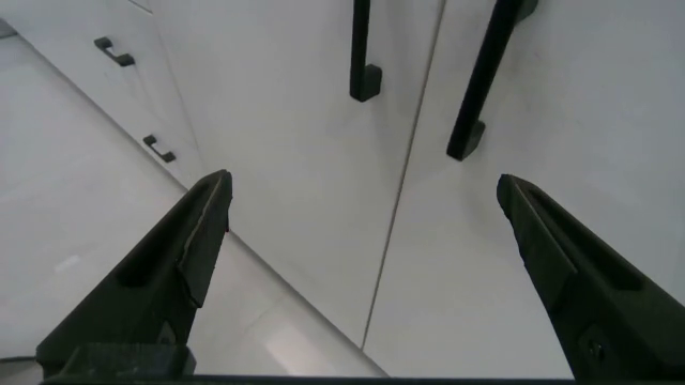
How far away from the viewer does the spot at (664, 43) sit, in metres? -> 0.143 m.
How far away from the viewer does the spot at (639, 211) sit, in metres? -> 0.185 m.
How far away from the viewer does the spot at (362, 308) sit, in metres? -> 0.513 m.
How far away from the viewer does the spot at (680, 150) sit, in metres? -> 0.159 m.
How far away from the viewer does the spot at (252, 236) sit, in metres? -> 0.681 m.
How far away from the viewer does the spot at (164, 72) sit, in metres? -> 0.497 m.
